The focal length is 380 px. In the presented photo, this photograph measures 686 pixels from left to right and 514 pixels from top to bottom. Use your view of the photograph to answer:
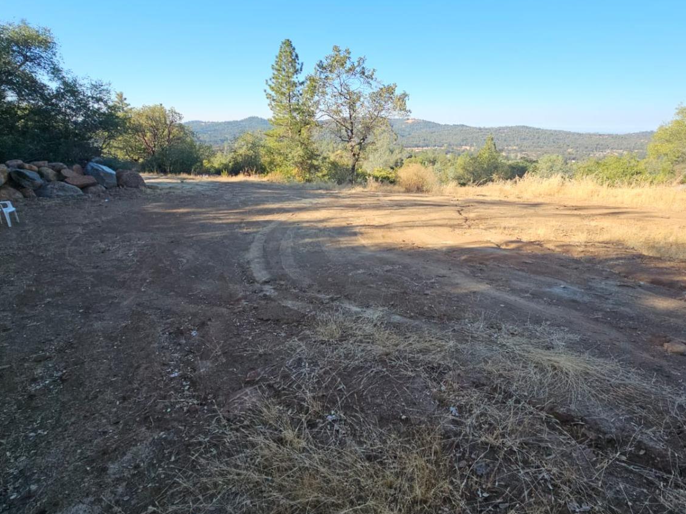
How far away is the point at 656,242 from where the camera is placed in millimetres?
5915

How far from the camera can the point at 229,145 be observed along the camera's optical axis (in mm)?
41198

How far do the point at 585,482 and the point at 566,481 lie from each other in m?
0.08

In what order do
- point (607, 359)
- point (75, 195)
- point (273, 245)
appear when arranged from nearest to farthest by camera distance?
1. point (607, 359)
2. point (273, 245)
3. point (75, 195)

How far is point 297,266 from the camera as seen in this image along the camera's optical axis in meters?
5.31

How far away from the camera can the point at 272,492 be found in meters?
1.83

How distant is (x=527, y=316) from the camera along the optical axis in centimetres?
356

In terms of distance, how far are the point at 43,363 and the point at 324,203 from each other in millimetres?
8710

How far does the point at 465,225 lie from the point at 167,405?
6.75 meters

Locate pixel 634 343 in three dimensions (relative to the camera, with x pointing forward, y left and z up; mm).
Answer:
(3006, -2397, -706)

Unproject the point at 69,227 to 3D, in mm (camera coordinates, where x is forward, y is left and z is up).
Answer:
(7609, 5266, 603)

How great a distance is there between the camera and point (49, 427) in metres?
2.37

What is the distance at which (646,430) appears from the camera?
2.05m

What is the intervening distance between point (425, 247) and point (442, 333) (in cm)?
316

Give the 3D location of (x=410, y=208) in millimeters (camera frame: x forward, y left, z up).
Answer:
(10236, -1875, 1371)

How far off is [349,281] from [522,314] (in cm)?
197

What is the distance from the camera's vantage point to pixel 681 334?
3140mm

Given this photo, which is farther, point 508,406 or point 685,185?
point 685,185

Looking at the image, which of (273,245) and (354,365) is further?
(273,245)

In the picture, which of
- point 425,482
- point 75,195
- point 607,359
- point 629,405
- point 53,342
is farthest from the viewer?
point 75,195

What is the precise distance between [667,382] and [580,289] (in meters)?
1.95

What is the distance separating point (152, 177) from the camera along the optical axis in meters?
19.9
